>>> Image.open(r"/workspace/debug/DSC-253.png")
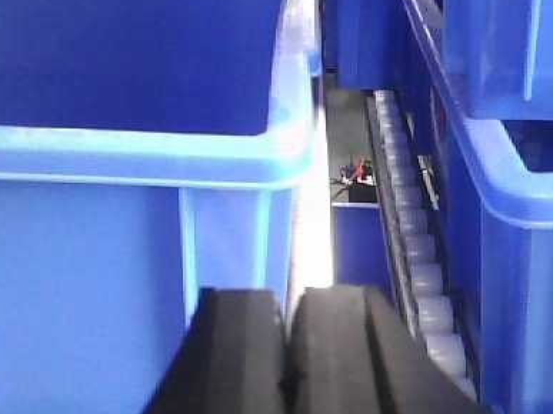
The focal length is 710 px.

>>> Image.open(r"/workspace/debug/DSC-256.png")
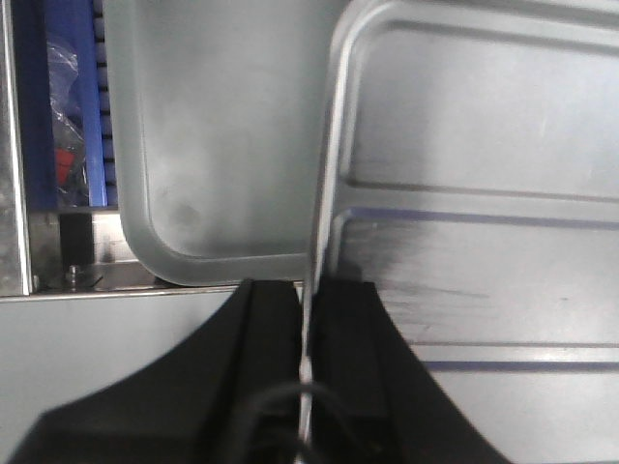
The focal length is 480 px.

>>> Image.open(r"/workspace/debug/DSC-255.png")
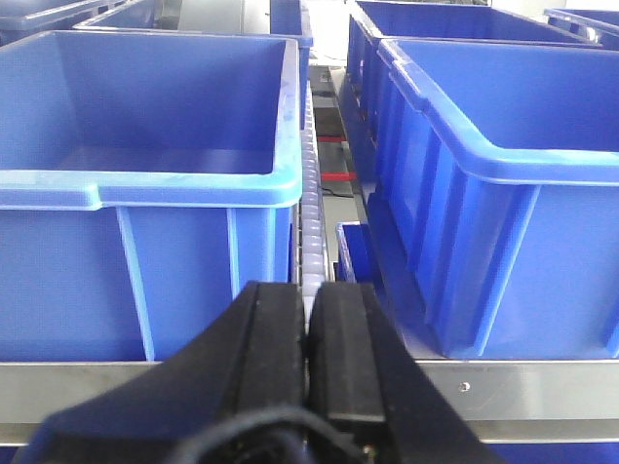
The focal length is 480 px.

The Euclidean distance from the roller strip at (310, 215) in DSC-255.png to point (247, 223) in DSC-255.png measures 291 millimetres.
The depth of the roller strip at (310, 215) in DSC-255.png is 578 millimetres.
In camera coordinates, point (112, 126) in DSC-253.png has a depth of 590 millimetres.
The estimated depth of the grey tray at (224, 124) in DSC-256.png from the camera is 253 millimetres.
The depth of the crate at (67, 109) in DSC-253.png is 587 millimetres.
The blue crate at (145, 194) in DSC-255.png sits 265 millimetres from the camera.
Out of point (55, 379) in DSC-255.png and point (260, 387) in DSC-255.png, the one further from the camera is point (55, 379) in DSC-255.png.
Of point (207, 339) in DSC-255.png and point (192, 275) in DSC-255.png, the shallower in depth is point (207, 339) in DSC-255.png.
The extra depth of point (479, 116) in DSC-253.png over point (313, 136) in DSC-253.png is 49 millimetres.
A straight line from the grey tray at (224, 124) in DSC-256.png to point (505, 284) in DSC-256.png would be 165 millimetres long.
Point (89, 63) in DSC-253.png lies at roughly 568 millimetres from the camera.
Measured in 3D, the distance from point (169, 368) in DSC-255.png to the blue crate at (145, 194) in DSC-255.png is 204 millimetres.
